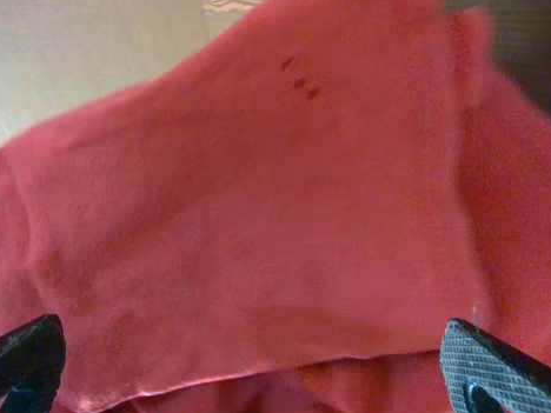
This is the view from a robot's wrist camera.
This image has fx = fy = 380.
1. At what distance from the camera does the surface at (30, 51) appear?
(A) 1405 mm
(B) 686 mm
(B) 686 mm
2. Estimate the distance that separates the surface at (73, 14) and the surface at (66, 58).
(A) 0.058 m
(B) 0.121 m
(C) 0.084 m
(C) 0.084 m
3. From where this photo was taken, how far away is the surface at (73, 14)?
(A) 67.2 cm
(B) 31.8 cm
(A) 67.2 cm
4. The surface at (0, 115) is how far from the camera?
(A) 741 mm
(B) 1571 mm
(A) 741 mm
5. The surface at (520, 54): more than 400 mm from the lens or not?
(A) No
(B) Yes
(A) No
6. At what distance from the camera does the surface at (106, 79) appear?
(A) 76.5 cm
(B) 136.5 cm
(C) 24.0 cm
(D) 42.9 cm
(A) 76.5 cm
